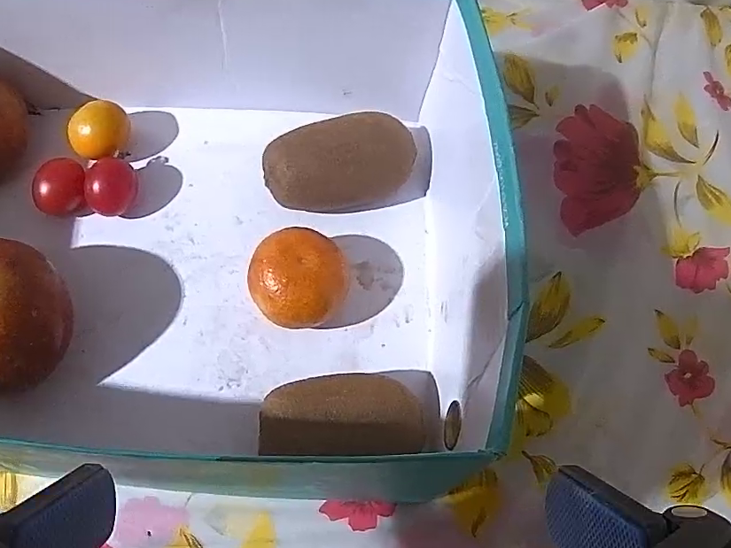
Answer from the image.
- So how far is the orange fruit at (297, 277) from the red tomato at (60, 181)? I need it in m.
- Approx. 0.13 m
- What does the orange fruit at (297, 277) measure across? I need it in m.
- Approx. 0.04 m
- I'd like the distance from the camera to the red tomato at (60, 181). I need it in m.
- Approx. 0.31 m
